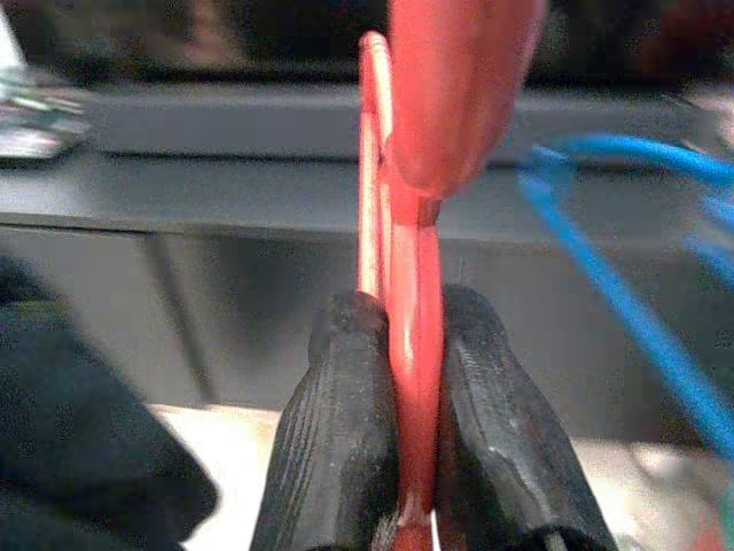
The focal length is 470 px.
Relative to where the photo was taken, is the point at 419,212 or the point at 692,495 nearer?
the point at 419,212

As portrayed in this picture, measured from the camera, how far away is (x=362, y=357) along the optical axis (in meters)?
0.07

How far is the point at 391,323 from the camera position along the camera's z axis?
2.86 inches

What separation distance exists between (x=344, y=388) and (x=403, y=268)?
21 mm

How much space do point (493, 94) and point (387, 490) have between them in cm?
4.9

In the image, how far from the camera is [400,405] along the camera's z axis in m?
0.07

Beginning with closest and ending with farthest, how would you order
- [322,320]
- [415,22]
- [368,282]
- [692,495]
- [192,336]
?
[415,22] → [322,320] → [368,282] → [192,336] → [692,495]

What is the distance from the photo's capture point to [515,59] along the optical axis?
0.05 metres

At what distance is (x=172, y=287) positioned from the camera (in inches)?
23.90

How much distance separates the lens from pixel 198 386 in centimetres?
76.7

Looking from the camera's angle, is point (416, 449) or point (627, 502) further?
point (627, 502)

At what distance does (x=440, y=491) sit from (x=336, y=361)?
2.4 centimetres

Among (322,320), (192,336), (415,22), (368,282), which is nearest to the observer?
(415,22)

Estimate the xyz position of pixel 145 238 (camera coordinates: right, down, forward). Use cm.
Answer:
(-27.3, -4.3, 55.6)

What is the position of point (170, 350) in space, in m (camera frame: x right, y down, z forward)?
(-0.310, 0.116, 0.710)

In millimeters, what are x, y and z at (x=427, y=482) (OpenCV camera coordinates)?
(8, 31, 69)

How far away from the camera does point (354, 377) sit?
2.52 inches

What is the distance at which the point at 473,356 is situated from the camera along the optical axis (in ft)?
0.22

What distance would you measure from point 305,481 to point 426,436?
0.02m

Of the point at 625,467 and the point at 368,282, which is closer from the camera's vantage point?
the point at 368,282

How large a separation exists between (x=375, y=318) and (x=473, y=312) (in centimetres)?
1.6

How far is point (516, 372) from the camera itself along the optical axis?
0.07 metres
